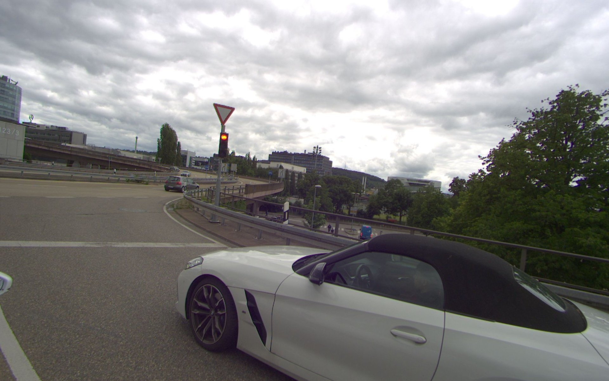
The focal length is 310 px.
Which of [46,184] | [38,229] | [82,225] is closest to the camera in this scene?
[38,229]

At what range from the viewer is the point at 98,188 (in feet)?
75.8

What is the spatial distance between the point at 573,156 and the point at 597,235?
4842mm

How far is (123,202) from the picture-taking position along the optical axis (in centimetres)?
1610

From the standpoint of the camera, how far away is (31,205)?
10777 millimetres

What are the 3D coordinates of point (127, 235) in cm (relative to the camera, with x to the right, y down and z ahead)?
(-446, 88, 783)

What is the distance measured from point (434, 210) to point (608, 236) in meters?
41.0

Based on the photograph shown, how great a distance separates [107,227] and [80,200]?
24.7 feet

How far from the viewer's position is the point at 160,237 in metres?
8.15

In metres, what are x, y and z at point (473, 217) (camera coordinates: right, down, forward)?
(13.19, 1.36, 24.58)

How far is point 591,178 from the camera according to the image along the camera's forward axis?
1437 cm

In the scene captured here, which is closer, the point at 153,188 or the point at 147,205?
the point at 147,205

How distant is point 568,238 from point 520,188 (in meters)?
3.80

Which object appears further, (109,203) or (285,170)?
(285,170)

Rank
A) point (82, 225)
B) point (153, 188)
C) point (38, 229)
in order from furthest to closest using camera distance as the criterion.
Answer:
1. point (153, 188)
2. point (82, 225)
3. point (38, 229)

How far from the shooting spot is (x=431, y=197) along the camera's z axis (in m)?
58.0

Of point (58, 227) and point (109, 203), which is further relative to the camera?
point (109, 203)

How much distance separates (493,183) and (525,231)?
2.89 metres

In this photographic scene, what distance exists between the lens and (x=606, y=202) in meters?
14.7

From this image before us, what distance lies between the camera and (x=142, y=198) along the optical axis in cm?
1994

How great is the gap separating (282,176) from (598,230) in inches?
2021

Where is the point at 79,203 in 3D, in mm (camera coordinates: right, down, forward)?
(-9576, 174, 13215)

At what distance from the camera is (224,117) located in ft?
39.0
